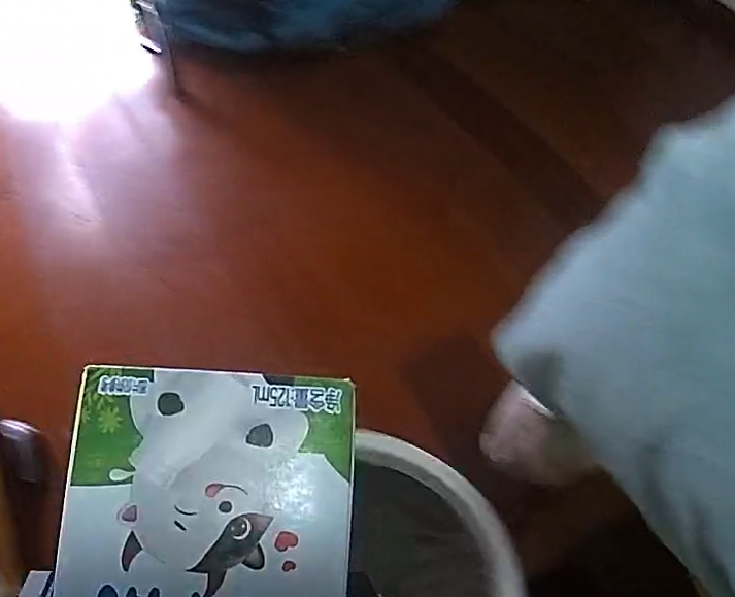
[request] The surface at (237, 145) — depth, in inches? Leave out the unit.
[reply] 40.2
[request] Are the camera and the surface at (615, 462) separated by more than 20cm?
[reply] Yes
